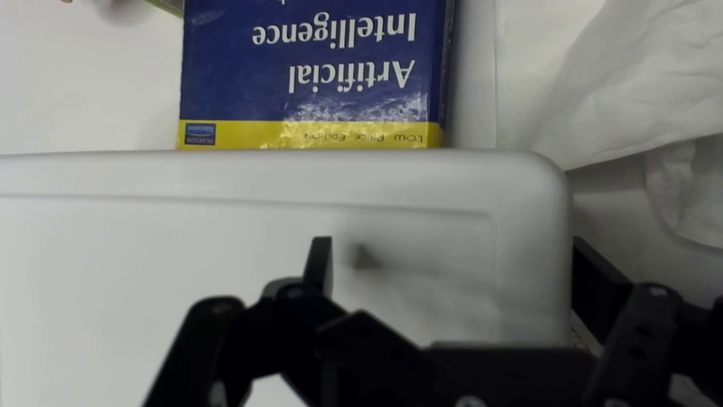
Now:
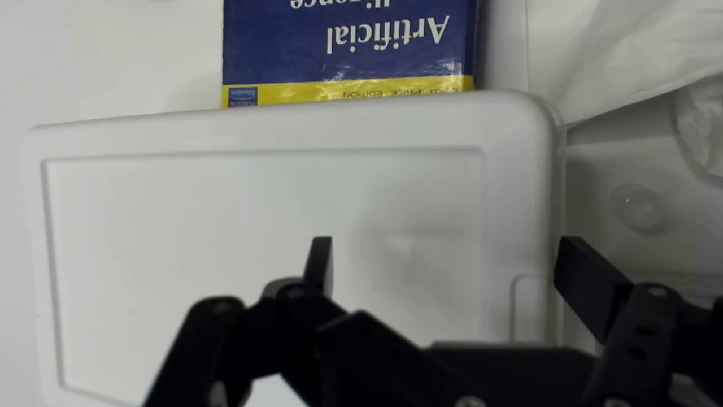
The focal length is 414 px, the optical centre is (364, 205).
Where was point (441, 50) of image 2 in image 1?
[406, 95]
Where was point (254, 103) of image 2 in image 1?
[212, 140]
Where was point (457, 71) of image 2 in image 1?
[423, 118]
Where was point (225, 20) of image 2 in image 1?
[184, 52]
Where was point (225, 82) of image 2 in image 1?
[182, 117]
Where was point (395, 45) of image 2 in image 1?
[359, 88]
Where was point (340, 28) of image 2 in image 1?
[303, 67]
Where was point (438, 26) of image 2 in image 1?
[403, 70]
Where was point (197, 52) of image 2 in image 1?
[160, 81]
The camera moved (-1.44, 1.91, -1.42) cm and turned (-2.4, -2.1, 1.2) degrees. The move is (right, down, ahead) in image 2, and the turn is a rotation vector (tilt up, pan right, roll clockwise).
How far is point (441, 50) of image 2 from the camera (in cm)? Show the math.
Same point in image 1: (406, 95)
Lens distortion: small
With the camera's turn undone = (406, 95) rotated by (2.4, 2.1, -1.2) degrees = (419, 75)
Shift in y = 75 − 50 = 25 px
Pixels from centre = 75 − 205 = -130 px
Depth = (focal length × move down − pixels from centre × move ahead) / shift = (414 × 1.91 − (-130) × (-1.42)) / 25 = (790.74 − 184.6) / 25 = 606.14 / 25 = 24.2 cm
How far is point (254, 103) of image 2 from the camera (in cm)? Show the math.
Same point in image 1: (212, 140)
Lens distortion: small
With the camera's turn undone = (212, 140) rotated by (2.4, 2.1, -1.2) degrees = (226, 126)
Shift in x = 226 − 254 = -28 px
Pixels from centre = 226 − 364 = -138 px
Depth = (focal length × move right − pixels from centre × move ahead) / shift = (414 × (-1.44) − (-138) × (-1.42)) / (-28) = (-596.16 − 195.96) / (-28) = -792.12 / (-28) = 28.3 cm
